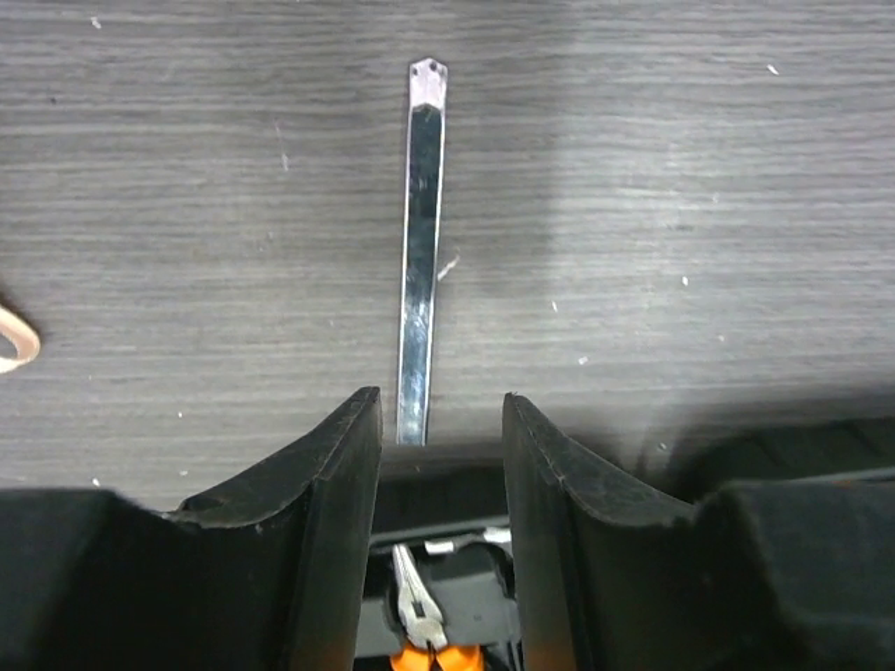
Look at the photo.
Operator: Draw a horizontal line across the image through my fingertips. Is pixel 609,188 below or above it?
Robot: above
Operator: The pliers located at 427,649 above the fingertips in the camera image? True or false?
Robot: false
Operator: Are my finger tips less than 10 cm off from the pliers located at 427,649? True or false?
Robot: false
